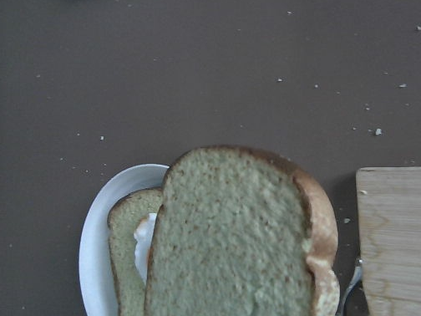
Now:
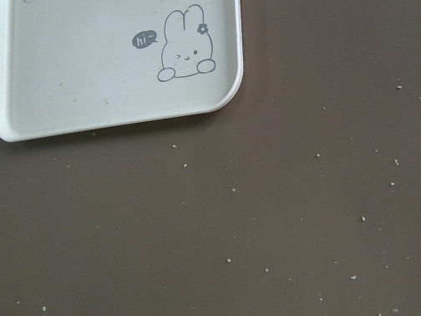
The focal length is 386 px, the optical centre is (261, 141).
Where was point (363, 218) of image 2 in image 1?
[418, 27]
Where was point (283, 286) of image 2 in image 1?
[331, 99]
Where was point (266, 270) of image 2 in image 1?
[316, 86]
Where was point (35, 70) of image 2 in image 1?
out of view
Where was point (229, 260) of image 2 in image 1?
[280, 80]
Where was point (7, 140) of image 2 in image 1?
out of view
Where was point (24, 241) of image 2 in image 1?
[84, 79]
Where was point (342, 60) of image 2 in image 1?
out of view
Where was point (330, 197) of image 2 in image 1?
[387, 11]
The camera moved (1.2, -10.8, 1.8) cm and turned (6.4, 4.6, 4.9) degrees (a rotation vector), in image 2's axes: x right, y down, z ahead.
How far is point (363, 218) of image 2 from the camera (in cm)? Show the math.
In image 1: (418, 27)
Lens distortion: small
With the camera's turn undone = (418, 27) rotated by (-6.4, -4.6, -4.9) degrees = (371, 64)
Parallax in y = 64 − 218 = -154 px
Pixels from centre = 64 − 141 = -77 px
Depth = (focal length × move down − pixels from centre × move ahead) / parallax = (386 × (-10.8) − (-77) × 1.8) / (-154) = (-4168.8 − (-138.6)) / (-154) = -4030.2 / (-154) = 26.2 cm
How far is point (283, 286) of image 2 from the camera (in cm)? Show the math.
In image 1: (331, 99)
Lens distortion: small
With the camera's turn undone = (331, 99) rotated by (-6.4, -4.6, -4.9) degrees = (297, 138)
Parallax in y = 138 − 286 = -148 px
Pixels from centre = 138 − 141 = -3 px
Depth = (focal length × move down − pixels from centre × move ahead) / parallax = (386 × (-10.8) − (-3) × 1.8) / (-148) = (-4168.8 − (-5.4)) / (-148) = -4163.4 / (-148) = 28.1 cm
